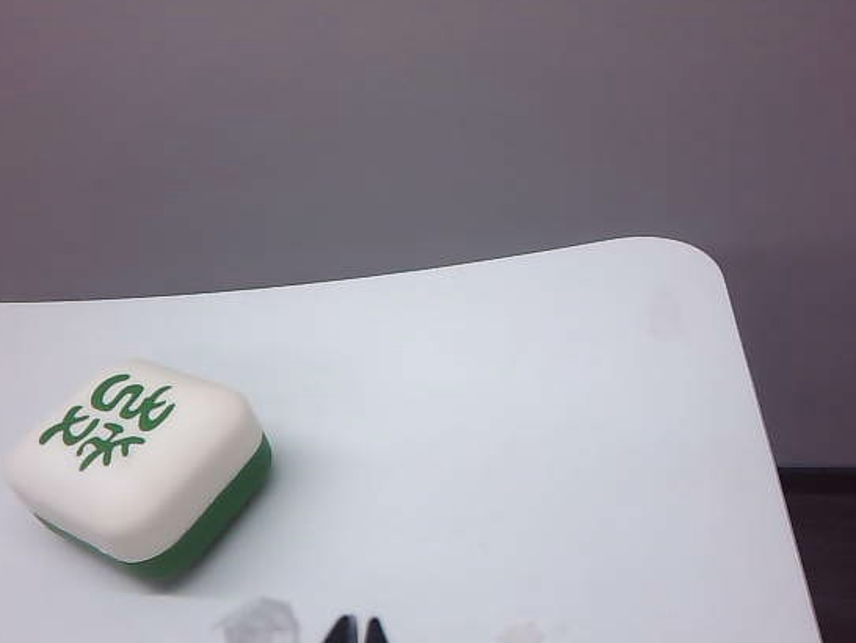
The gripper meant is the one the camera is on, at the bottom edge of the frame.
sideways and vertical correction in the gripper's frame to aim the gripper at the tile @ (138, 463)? 116 mm left, then 118 mm down
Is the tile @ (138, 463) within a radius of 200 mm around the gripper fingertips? No
